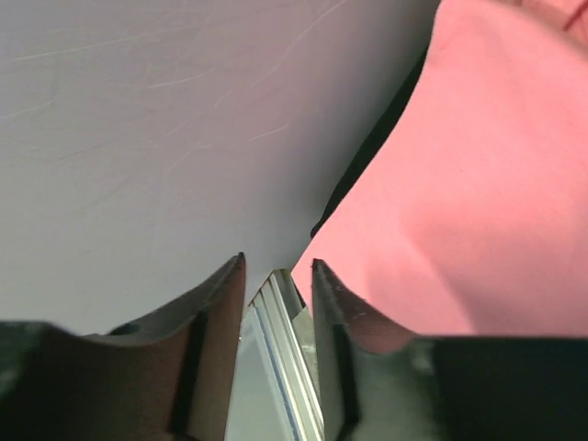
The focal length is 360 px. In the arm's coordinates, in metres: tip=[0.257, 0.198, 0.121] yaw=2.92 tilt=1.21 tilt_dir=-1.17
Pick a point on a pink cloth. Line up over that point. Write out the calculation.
Pink cloth: at (457, 233)
Where the gripper would land: (396, 257)
Gap right in the image ~ 0.036 m
Gap up in the image ~ 0.013 m
Image right, in the arm's axes = (cos(yaw), sin(yaw)) = (cos(2.92), sin(2.92)) = (-0.976, 0.220)
Image up, in the arm's axes = (-sin(yaw), cos(yaw)) = (-0.220, -0.976)
Move = gap right * image right + gap up * image up = 0.036 * (-0.976, 0.220) + 0.013 * (-0.220, -0.976) = (-0.038, -0.005) m
Goal = tip + move = (0.257, 0.198) + (-0.038, -0.005) = (0.219, 0.193) m
Distance to move = sqrt((-0.038)**2 + (-0.005)**2) = 0.038 m
Lined up already (within 0.02 m)? 0.038 >= 0.02, so no
